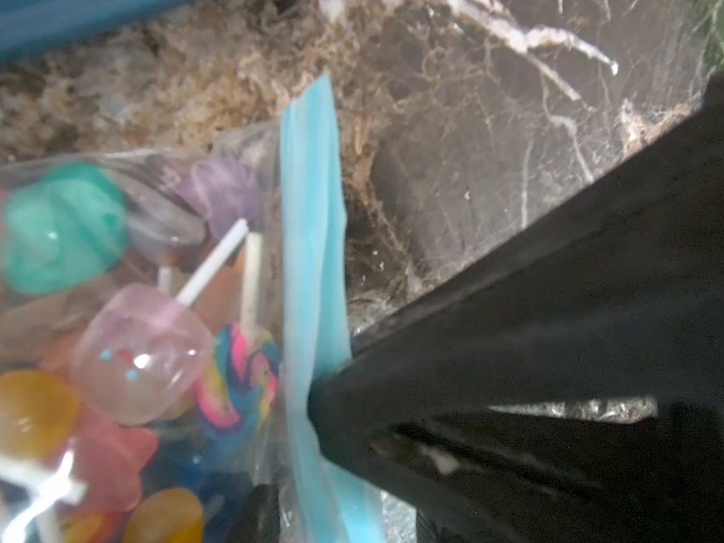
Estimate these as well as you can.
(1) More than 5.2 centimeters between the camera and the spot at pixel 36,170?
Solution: Yes.
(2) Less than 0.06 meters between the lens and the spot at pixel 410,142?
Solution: No.
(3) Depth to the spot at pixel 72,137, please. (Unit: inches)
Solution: 3.1 inches.
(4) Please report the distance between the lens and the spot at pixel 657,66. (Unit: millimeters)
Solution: 166 millimeters.
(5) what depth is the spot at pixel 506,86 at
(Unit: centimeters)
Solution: 13.0 centimeters.
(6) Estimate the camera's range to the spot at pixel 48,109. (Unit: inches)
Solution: 3.0 inches.
